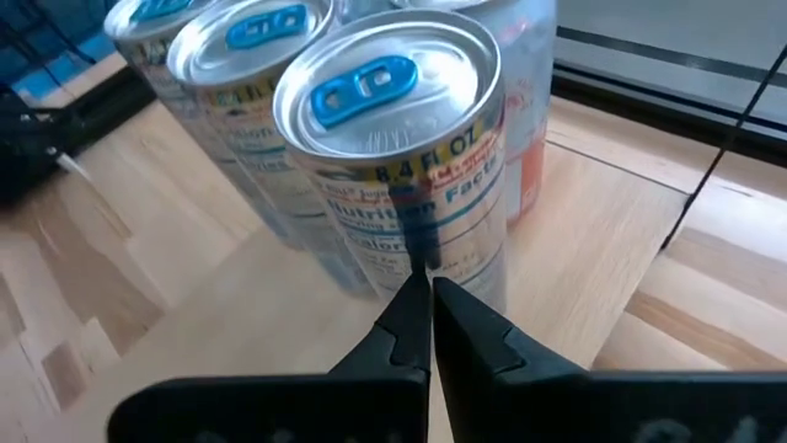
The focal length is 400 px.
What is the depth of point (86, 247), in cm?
34.5
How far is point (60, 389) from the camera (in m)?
0.27
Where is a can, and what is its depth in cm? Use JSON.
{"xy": [389, 99], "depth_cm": 8.7}
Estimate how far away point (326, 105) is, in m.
0.09
